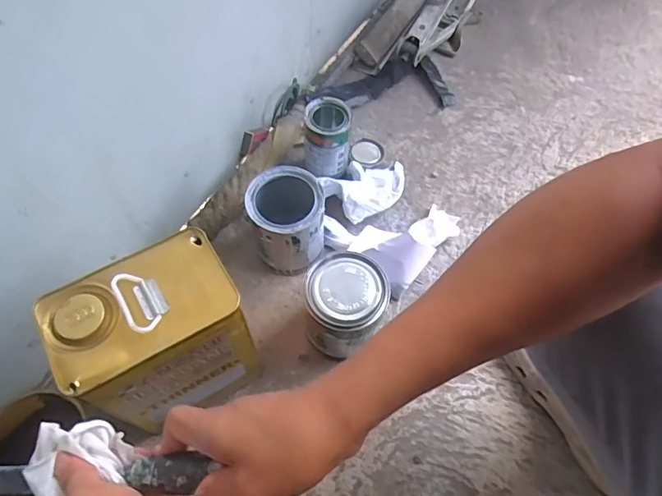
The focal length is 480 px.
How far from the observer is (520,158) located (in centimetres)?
86.6

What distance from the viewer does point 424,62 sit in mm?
942

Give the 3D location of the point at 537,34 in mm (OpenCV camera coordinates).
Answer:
(450, -465, 1049)

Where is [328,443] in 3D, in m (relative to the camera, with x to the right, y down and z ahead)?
(-0.001, 0.108, 0.266)

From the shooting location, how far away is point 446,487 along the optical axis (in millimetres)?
608

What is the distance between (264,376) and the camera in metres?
0.667

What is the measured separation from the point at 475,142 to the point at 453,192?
12.5 cm

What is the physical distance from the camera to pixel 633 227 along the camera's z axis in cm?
23.6

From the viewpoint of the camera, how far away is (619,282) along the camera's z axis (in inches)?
10.03

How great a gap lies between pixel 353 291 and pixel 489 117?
1.717ft

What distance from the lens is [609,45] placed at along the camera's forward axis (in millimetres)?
1030

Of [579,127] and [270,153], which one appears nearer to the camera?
[270,153]

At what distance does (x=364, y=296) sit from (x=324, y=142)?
25.8 cm

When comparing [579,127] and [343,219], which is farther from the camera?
[579,127]

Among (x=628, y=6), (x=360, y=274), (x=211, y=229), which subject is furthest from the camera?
(x=628, y=6)

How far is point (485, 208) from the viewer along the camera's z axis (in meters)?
0.805

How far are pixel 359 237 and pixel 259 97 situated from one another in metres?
0.281

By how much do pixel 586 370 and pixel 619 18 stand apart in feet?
3.483

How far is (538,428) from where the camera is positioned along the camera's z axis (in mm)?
645

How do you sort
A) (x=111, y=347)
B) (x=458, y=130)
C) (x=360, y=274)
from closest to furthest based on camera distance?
(x=111, y=347), (x=360, y=274), (x=458, y=130)

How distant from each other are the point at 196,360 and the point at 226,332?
52mm

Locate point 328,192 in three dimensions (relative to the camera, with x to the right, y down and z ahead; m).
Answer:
(-0.005, -0.088, 0.768)

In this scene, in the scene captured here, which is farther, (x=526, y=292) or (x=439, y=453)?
(x=439, y=453)
